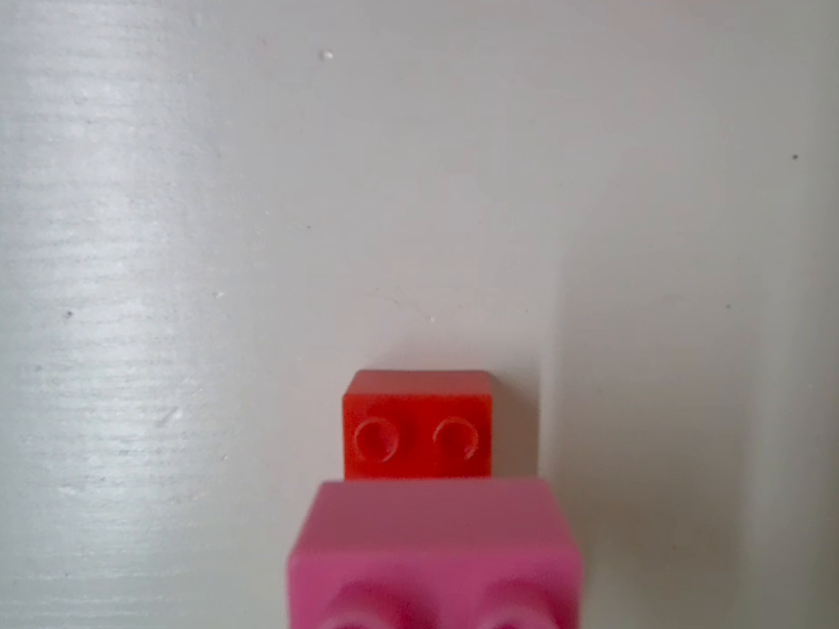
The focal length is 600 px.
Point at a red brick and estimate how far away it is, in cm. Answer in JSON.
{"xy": [419, 425], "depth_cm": 12.0}
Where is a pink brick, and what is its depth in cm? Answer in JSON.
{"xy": [435, 590], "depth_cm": 6.5}
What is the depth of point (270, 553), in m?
0.147
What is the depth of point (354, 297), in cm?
13.5
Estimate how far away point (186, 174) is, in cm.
13.1
